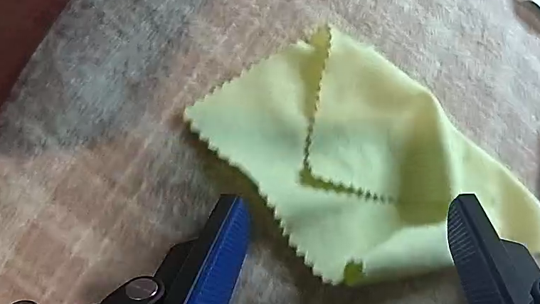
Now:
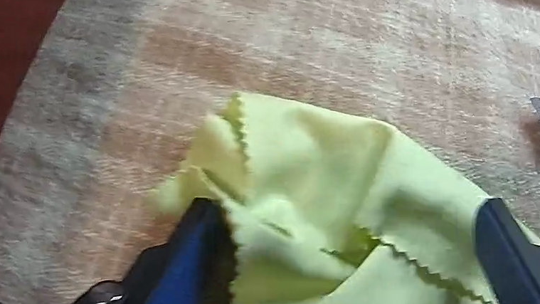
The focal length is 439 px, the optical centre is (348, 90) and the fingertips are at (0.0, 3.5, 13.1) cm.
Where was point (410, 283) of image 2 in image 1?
[425, 226]
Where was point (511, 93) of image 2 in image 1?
[510, 100]
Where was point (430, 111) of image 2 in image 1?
[456, 86]
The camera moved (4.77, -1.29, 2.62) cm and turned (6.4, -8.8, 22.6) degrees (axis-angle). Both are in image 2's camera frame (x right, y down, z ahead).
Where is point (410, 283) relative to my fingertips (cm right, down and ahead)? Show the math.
Match in image 1: (425, 226)
Lens distortion: large, but it mostly cancels out here
With the camera's turn undone = (425, 226) rotated by (-6.4, 8.8, -22.6) degrees = (561, 231)
Disparity in x = 561 - 410 = 151 px
Pixels from centre = 561 - 348 = 213 px
Depth = (focal length × move right - pixels from centre × move ahead) / disparity = (439 × 4.77 - 213 × 2.62) / 151 = (2094.03 - 558.06) / 151 = 1535.97 / 151 = 10.2 cm
Right of the camera ≈ 1.5 cm
Down from the camera ≈ 4.8 cm
From the fingertips = (right, down, depth) - fingertips = (1.5, 4.8, 10.2) - (0.0, 3.5, 13.1) = (1.5, 1.3, -2.9) cm
Is that point where the fingertips would close? maybe
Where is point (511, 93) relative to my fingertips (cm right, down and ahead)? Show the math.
Match in image 1: (510, 100)
Lens distortion: small
With the camera's turn undone = (510, 100) rotated by (-6.4, 8.8, -22.6) degrees = (591, 69)
Disparity in x = 591 - 511 = 80 px
Pixels from centre = 591 - 348 = 243 px
Depth = (focal length × move right - pixels from centre × move ahead) / disparity = (439 × 4.77 - 243 × 2.62) / 80 = (2094.03 - 636.66) / 80 = 1457.37 / 80 = 18.2 cm
Right of the camera ≈ 7.0 cm
Down from the camera ≈ 0.1 cm
From the fingertips = (right, down, depth) - fingertips = (7.0, 0.1, 18.2) - (0.0, 3.5, 13.1) = (7.0, -3.4, 5.1) cm
Is that point where the fingertips would close? no
